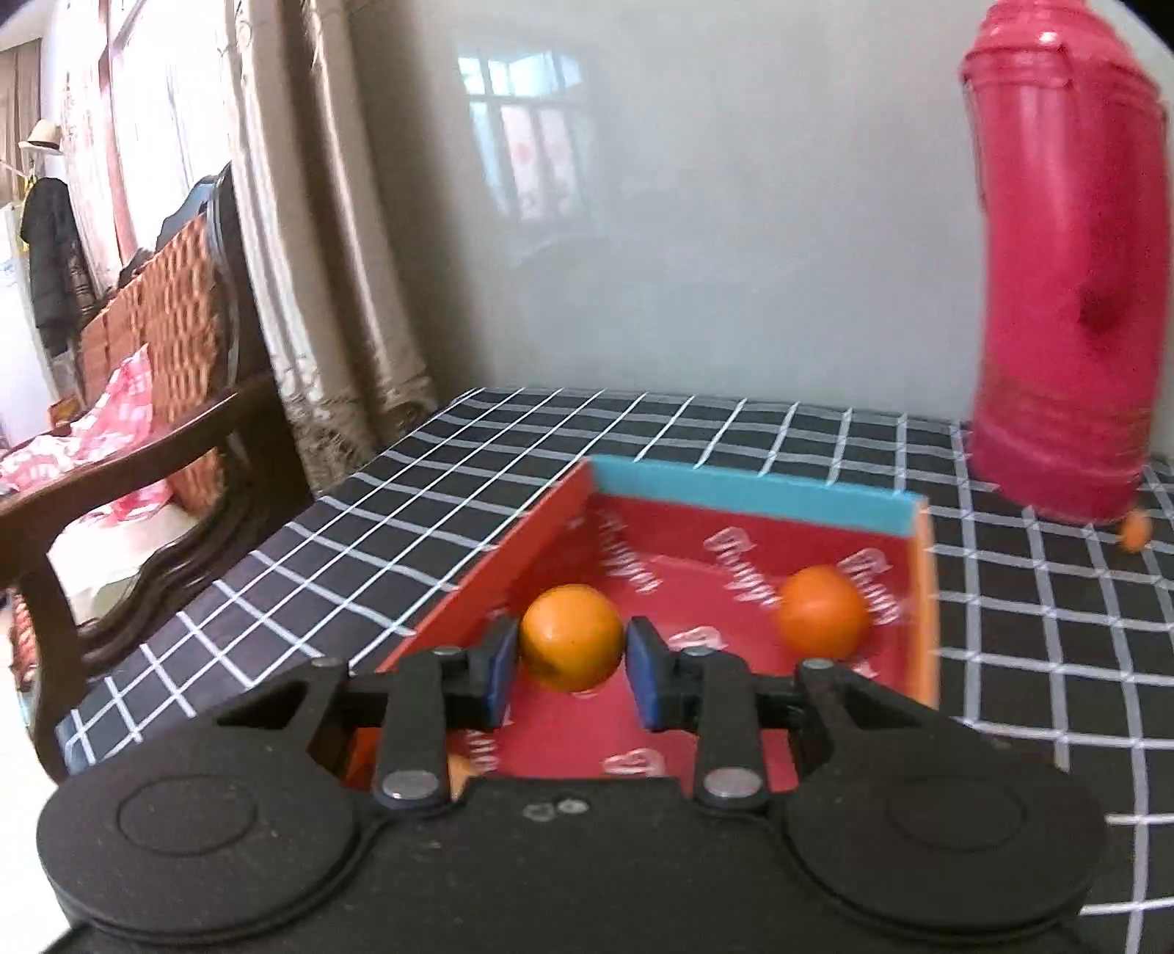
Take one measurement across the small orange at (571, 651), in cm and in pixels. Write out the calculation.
Physical size ≈ 2.9 cm
Opposite edges: (571, 584), (571, 693)
Apparent size = 693 − 584 = 109 px
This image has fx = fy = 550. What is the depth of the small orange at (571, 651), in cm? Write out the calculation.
Depth = focal length × physical size ÷ apparent size = 550 × 2.9 ÷ 109 = 14.6 cm
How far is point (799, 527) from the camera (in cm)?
23.4
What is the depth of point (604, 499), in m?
0.279
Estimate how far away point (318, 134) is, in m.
0.433
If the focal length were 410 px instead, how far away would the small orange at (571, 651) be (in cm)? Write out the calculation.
Depth = focal length × physical size ÷ apparent size = 410 × 2.9 ÷ 109 = 10.9 cm
